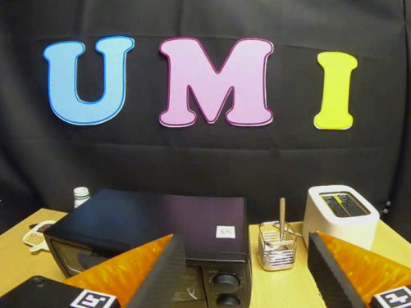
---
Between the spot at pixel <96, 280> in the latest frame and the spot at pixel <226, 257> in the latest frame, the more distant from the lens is the spot at pixel <226, 257> in the latest frame.
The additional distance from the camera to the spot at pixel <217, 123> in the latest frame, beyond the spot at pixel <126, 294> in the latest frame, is 29.8 inches.
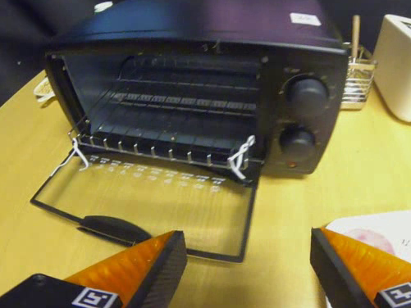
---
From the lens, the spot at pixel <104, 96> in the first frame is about 31.9 inches away.
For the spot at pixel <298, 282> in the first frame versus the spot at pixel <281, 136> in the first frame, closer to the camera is the spot at pixel <298, 282> in the first frame.
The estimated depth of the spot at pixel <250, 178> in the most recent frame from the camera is 11.7 inches.
